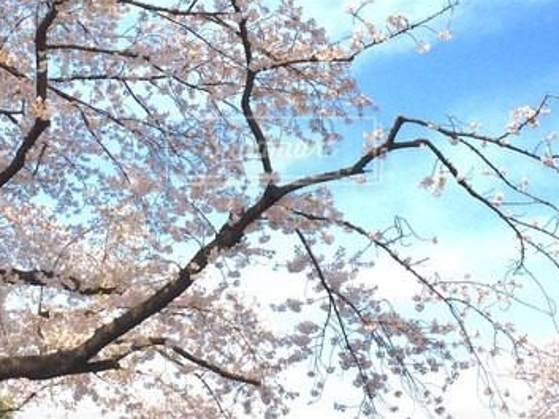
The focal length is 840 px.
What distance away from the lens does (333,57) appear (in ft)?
20.5

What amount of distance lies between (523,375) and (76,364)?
768 cm

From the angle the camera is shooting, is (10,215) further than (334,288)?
Yes

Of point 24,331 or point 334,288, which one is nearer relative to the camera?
point 334,288

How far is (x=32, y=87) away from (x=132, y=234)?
8.65 feet

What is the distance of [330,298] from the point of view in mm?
7396

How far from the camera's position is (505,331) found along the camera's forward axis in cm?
680

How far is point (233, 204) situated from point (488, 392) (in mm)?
2449

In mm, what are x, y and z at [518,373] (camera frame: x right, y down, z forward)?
(3174, 2164, 11409)

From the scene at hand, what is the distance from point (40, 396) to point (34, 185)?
3815 mm

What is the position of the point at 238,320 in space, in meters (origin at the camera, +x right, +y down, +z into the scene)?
(-0.45, 1.18, 9.24)

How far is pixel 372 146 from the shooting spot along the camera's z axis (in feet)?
19.1

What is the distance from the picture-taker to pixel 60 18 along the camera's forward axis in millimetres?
6903

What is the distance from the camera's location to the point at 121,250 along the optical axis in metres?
9.28

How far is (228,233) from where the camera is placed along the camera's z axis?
643 centimetres

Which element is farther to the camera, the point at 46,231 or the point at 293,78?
the point at 46,231

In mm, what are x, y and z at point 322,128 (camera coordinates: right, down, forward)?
(360, -689, 7082)

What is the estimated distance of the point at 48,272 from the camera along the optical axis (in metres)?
8.34

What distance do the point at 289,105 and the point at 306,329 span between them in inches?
83.4

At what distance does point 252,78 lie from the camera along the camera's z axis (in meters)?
6.15

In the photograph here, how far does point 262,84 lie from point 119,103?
1702 millimetres
